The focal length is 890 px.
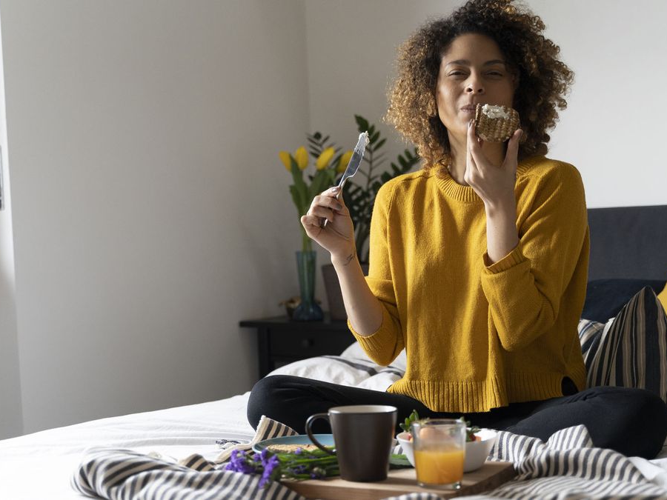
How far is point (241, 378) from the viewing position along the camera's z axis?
10.8ft

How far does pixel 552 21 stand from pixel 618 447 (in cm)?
186

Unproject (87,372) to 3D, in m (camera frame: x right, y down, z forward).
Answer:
(-0.75, 0.38, 2.74)

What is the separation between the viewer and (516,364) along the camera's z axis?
163 centimetres

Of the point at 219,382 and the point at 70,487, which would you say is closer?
the point at 70,487

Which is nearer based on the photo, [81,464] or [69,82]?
[81,464]

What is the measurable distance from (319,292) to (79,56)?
131 cm

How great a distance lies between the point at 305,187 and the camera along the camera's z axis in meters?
3.17

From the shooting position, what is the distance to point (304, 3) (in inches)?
140

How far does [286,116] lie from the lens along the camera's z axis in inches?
137

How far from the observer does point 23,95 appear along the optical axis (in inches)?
101

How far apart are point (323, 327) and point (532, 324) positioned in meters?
1.57

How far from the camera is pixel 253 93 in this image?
3.36m

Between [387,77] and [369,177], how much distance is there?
38 cm

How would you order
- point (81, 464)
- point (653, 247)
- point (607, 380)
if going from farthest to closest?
point (653, 247), point (607, 380), point (81, 464)

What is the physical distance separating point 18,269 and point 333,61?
1.51 m

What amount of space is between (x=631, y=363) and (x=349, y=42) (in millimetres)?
2016

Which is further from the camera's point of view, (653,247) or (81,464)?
(653,247)

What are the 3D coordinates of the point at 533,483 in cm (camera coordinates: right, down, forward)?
(24, 28, 107)

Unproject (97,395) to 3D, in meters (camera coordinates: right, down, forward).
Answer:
(-0.73, 0.45, 2.76)

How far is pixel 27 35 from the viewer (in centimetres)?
257

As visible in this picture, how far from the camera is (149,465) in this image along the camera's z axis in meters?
1.16

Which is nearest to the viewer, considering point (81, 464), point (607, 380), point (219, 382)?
point (81, 464)
